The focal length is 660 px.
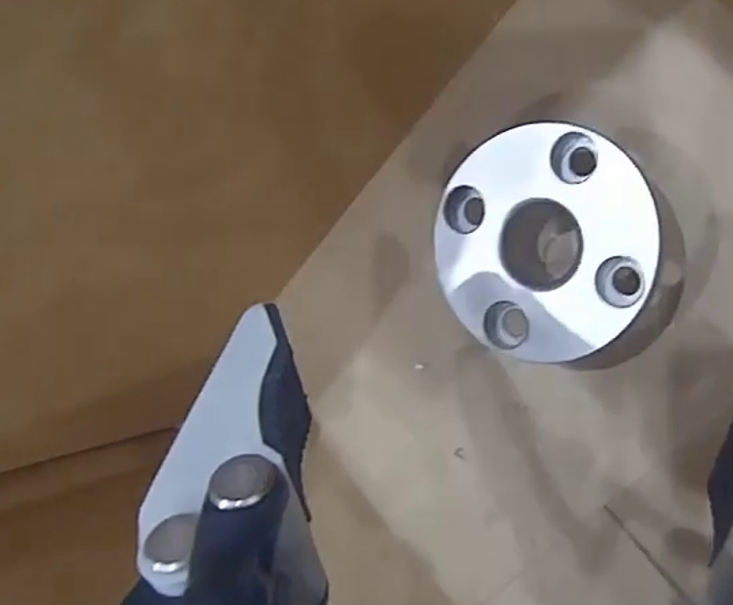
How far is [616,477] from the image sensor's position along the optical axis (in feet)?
0.537

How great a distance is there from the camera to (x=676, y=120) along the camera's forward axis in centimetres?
15.6

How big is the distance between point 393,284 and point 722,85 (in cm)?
11.0

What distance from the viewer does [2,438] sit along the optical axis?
0.206 m

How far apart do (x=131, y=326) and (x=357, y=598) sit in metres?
0.107

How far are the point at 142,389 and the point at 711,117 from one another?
18.9cm

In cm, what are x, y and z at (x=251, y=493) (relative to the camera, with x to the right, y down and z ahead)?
(-1.5, 2.5, 9.2)

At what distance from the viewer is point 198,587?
0.268 ft

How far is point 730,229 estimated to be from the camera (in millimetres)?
147

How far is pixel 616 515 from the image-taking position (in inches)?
6.43

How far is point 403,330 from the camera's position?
0.670 ft

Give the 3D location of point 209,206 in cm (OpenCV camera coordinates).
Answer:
(-4.1, -2.6, 19.0)

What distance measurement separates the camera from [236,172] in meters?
0.187

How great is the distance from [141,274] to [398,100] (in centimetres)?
8.6

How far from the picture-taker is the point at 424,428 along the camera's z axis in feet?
0.654

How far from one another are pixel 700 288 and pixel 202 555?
4.95 inches

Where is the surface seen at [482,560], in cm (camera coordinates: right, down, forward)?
(3.2, 7.4, 18.7)
